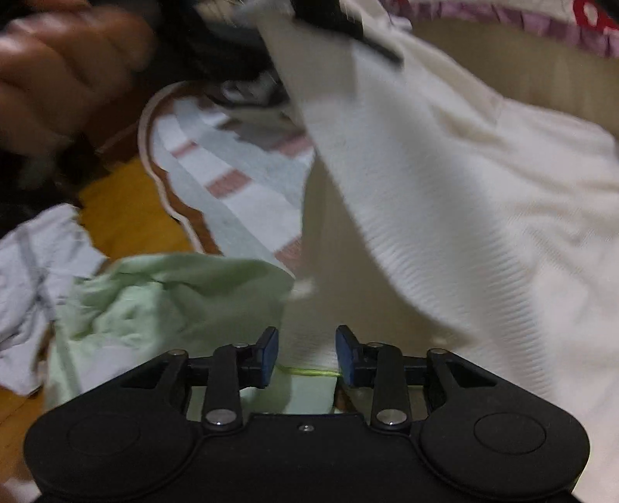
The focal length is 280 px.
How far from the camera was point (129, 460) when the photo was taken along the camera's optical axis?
37 mm

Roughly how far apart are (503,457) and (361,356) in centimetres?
6.4

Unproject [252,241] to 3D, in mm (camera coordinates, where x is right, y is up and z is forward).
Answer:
(-45, 23, 245)

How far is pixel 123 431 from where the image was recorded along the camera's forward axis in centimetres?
4.3

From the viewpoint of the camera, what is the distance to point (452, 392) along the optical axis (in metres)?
0.06

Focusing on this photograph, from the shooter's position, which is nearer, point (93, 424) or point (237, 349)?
point (93, 424)

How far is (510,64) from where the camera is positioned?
251 mm

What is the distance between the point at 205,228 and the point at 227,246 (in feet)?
0.14

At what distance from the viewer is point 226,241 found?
0.25 m

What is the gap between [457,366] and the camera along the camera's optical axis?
79 millimetres

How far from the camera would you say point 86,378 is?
19.1 centimetres

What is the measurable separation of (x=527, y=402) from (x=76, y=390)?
31.1 cm

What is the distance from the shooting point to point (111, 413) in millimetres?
48

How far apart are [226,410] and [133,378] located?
35 millimetres

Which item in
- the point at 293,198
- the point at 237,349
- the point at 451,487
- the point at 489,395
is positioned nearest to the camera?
the point at 451,487

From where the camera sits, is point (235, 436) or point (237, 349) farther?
point (237, 349)

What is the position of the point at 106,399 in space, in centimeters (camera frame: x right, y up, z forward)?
(-4.8, -3.2, 5.2)

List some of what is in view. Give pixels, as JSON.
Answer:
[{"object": "sweater", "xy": [445, 186]}, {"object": "pale green garment", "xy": [166, 302]}, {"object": "grey-white garment", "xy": [35, 248]}]
